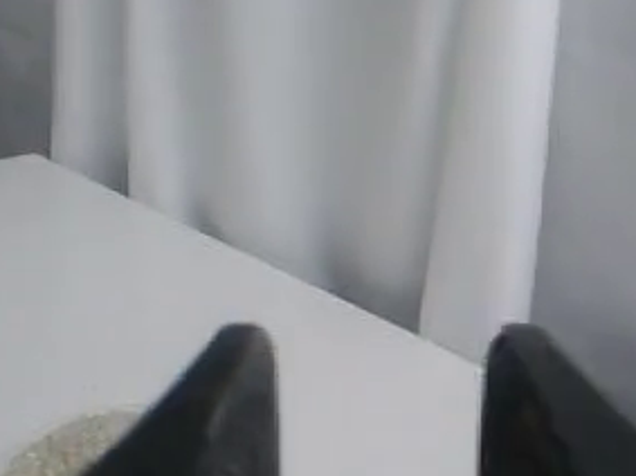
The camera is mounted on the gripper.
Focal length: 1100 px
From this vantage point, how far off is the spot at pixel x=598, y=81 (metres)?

Depth: 0.695 metres.

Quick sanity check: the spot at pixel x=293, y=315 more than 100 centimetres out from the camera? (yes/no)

no

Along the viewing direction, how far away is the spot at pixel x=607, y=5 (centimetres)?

The camera is 67.3 centimetres from the spot at pixel x=607, y=5.

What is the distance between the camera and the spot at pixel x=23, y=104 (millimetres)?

It's about 1219 millimetres away.

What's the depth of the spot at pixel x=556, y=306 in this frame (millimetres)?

Roughly 771 millimetres.

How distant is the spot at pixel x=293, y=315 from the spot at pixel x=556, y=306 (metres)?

0.195 metres

